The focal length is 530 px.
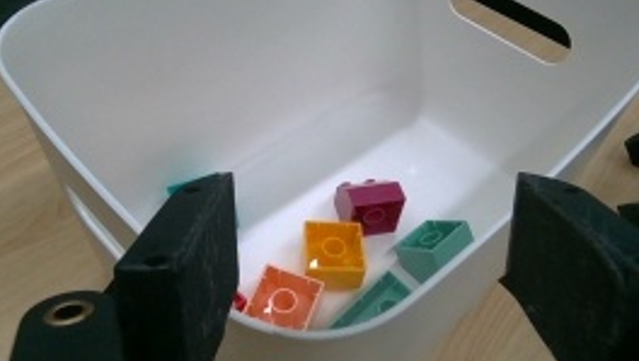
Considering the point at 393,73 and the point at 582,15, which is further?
the point at 393,73

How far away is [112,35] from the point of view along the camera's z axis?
0.758ft

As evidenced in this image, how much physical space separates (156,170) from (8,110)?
15.4 cm

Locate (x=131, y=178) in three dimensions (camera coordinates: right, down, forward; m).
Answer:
(-0.101, -0.001, 0.283)

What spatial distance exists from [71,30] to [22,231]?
147mm

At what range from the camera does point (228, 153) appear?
13.17 inches

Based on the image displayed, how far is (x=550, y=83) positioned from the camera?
1.018 feet

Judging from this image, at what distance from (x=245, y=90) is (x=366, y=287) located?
0.135 meters

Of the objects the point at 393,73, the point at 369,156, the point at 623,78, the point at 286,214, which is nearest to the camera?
the point at 623,78

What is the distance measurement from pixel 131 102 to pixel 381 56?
18.8 cm

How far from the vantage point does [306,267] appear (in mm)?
280

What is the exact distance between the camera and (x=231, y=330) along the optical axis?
0.430 ft

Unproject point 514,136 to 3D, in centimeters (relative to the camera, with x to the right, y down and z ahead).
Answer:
(12.8, -2.9, 34.5)

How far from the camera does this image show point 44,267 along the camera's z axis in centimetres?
29.1

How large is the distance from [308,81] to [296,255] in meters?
0.120

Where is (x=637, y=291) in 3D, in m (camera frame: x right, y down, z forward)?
(0.041, 0.014, 0.067)

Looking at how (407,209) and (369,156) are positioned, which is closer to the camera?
(407,209)

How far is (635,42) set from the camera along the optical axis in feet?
0.859

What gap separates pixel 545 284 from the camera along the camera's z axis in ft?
0.287

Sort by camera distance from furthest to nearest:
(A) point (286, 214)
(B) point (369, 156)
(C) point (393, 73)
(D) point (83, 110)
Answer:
(C) point (393, 73) > (B) point (369, 156) > (A) point (286, 214) > (D) point (83, 110)

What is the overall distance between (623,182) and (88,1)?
1.179ft

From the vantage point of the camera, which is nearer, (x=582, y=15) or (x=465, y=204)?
(x=582, y=15)

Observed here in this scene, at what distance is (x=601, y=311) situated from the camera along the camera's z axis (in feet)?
0.236
